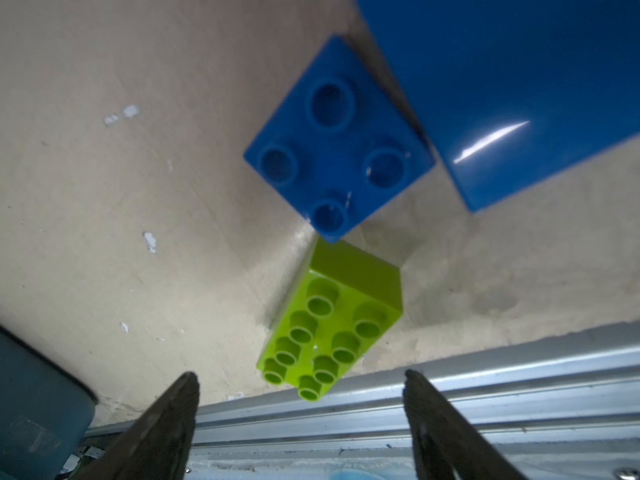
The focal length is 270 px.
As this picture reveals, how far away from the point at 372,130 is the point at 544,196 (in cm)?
5.6

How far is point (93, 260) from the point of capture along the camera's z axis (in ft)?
0.423

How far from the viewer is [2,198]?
0.382 feet

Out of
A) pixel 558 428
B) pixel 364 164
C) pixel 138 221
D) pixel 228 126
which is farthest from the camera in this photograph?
pixel 558 428

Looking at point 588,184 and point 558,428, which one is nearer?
point 588,184

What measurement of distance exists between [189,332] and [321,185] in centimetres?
13.0

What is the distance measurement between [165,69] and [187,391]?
0.303 feet

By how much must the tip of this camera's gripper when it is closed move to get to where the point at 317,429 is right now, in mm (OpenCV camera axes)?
(3, 73, 93)

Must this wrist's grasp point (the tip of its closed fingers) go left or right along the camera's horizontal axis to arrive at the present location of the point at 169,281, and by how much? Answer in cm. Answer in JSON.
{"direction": "left", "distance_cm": 6.7}

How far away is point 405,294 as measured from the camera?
0.103 meters

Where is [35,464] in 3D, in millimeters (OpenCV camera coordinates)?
(-210, 154, 184)

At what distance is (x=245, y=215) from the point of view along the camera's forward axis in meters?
0.097

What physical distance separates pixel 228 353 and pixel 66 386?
181 millimetres

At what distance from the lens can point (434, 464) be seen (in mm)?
83

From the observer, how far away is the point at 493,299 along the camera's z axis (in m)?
0.097

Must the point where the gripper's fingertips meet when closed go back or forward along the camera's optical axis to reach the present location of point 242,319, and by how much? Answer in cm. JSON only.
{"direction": "forward", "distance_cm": 3.8}

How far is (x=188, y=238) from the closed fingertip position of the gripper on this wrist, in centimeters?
7.2

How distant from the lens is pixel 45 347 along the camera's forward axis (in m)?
0.202

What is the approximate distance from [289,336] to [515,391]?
108 mm

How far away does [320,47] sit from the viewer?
64 millimetres

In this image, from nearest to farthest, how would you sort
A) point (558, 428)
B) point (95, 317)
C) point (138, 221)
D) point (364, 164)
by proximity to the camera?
point (364, 164), point (138, 221), point (558, 428), point (95, 317)

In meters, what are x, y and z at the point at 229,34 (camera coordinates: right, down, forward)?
(-0.023, -0.048, 0.066)

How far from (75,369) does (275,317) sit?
0.716 ft

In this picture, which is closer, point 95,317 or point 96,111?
point 96,111

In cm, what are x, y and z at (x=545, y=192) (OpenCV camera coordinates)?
(6.0, -1.2, 7.7)

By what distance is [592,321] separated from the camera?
96 mm

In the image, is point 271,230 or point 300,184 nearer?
point 300,184
